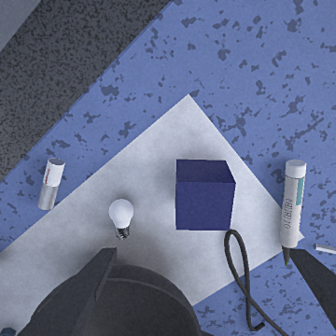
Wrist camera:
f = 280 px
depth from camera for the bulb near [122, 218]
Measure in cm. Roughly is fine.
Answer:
~27 centimeters
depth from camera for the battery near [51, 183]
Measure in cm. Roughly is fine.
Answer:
~26 centimeters
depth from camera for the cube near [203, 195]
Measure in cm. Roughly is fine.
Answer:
~23 centimeters
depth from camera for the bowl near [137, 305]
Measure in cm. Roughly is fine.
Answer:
~34 centimeters
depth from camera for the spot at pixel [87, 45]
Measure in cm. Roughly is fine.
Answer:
~94 centimeters
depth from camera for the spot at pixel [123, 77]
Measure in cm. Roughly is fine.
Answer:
~24 centimeters
